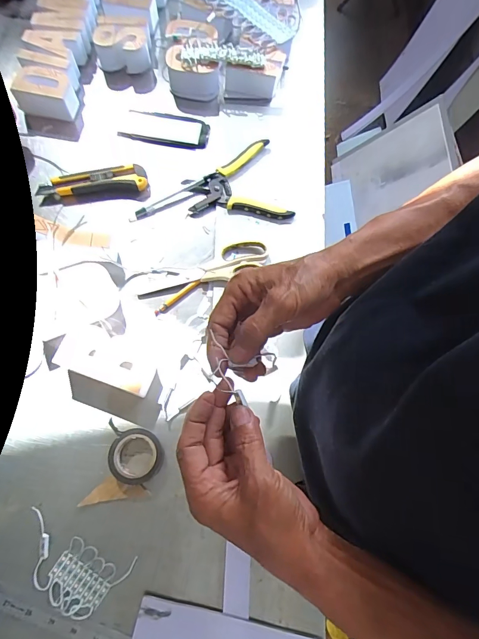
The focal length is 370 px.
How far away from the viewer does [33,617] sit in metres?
0.385

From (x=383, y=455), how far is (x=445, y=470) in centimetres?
4.2

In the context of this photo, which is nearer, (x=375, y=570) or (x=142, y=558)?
(x=375, y=570)

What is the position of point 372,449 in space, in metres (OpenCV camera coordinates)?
(0.097, 0.095, 0.268)

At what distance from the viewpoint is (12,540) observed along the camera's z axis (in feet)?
1.336

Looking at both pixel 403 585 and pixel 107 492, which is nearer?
pixel 403 585

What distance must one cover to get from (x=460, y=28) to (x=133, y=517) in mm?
2003

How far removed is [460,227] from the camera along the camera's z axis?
28.6 cm

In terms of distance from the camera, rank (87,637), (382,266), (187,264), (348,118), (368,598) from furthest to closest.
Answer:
(348,118) → (187,264) → (87,637) → (382,266) → (368,598)

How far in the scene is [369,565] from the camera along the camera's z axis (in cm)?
27.1

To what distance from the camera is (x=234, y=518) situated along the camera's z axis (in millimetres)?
262

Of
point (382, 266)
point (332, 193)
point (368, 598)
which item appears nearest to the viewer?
point (368, 598)

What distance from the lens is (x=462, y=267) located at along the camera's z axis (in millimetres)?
254

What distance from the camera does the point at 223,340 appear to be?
321mm

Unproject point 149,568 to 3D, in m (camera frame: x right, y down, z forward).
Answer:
(-0.099, 0.276, 0.408)

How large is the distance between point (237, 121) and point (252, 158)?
0.299ft

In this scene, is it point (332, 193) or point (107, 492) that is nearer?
point (107, 492)

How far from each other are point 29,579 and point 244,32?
0.822m

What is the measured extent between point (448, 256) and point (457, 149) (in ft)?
3.808

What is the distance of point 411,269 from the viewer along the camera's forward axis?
0.990ft

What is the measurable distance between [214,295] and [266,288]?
212 millimetres

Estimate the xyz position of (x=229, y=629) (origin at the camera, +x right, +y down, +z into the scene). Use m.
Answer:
(-0.011, 0.328, 0.390)

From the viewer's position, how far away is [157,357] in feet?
1.601
